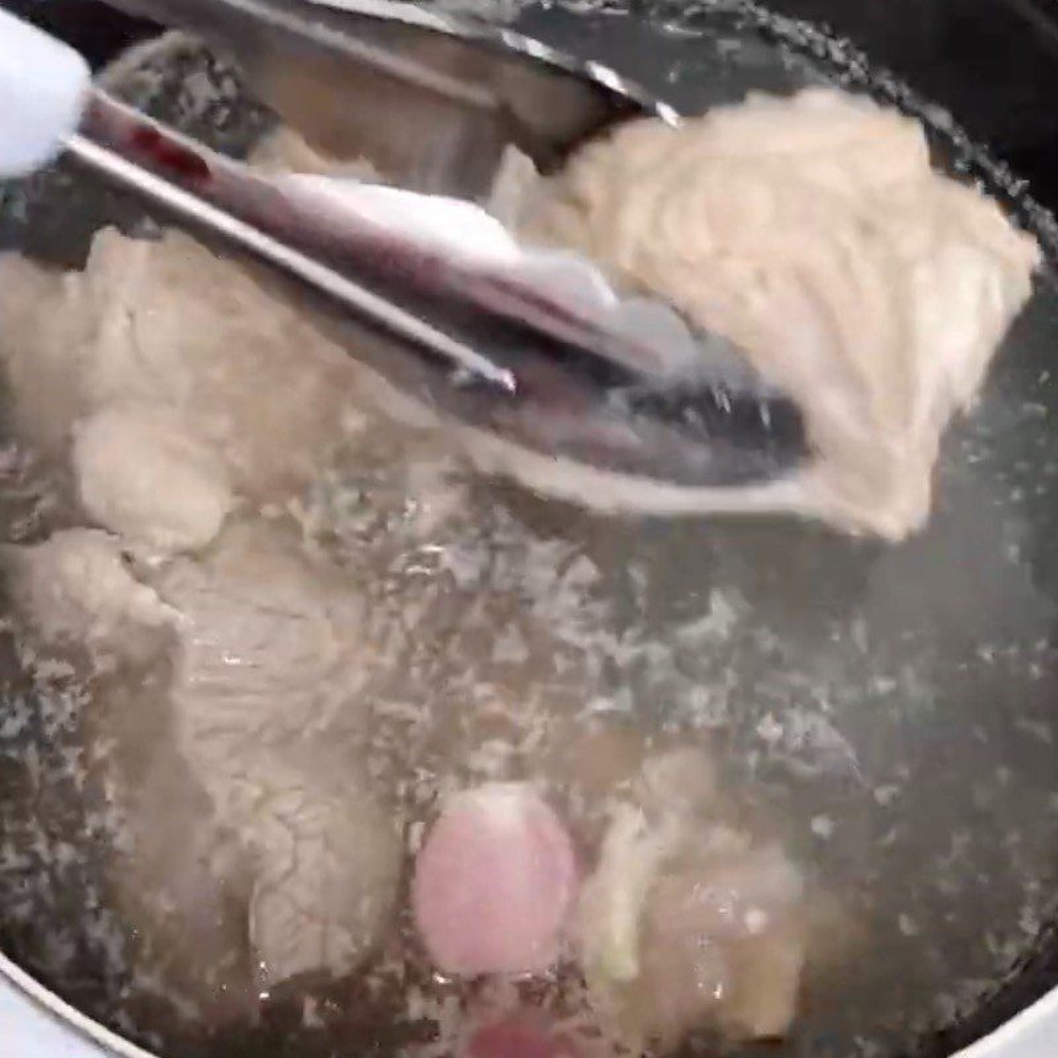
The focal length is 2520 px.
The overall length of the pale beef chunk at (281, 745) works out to 9.0 centimetres.
